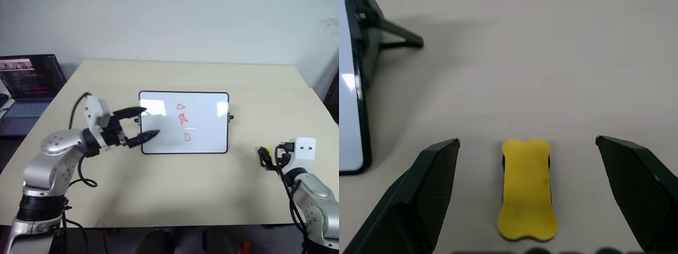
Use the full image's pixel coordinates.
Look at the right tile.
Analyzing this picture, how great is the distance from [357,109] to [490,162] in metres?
0.101

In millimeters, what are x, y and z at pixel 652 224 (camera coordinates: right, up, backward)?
(46, -31, -65)

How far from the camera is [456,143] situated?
10.0cm

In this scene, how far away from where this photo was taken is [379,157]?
0.155 metres

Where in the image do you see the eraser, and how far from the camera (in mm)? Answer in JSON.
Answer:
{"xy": [527, 189], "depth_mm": 133}

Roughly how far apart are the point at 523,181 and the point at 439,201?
2.77 inches

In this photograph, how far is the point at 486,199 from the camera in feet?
0.460

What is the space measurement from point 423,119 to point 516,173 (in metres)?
0.088

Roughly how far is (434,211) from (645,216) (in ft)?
0.230

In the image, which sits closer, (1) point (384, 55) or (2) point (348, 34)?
(2) point (348, 34)

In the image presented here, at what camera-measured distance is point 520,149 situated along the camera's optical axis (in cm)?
14.6

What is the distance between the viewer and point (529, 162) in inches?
5.55

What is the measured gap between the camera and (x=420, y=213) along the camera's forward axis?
0.061 meters

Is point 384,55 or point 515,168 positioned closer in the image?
point 515,168

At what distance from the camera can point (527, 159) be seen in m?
0.142

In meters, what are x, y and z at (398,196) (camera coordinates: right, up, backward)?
(-0.030, -0.020, -0.058)

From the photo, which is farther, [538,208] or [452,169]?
[538,208]

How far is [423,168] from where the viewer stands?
0.220 feet
